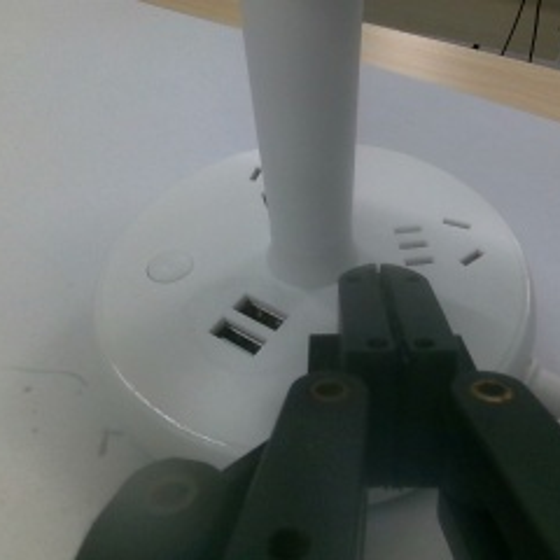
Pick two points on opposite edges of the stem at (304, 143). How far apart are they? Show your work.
Actual span ≈ 2.0 cm
Endpoints: (257, 143), (355, 143)
Apparent span = 355 - 257 = 98 px
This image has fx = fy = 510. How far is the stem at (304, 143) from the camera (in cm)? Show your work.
Depth = focal length · actual span / apparent span = 510 · 2.0 / 98 = 10.4 cm
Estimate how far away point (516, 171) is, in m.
0.210
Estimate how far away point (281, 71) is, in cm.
9.0
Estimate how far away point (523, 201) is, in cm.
19.7
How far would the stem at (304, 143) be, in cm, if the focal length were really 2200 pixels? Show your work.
Depth = focal length · actual span / apparent span = 2200 · 2.0 / 98 = 44.9 cm
